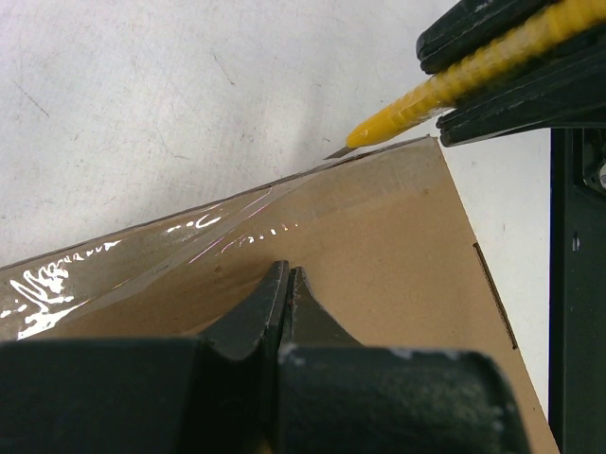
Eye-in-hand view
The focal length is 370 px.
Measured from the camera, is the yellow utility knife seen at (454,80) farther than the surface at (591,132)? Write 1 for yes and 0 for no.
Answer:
0
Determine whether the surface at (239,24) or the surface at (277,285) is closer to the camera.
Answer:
The surface at (277,285).
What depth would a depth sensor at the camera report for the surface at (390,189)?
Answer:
200 mm.
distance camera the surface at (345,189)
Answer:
195 mm.
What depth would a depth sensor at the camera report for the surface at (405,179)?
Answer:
203 mm.
